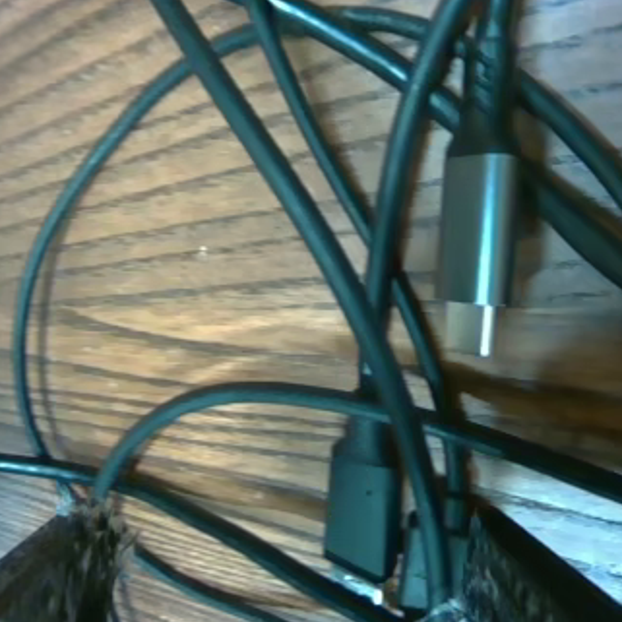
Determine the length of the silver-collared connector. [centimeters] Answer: about 3 centimetres
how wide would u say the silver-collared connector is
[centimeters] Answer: about 1 centimetre
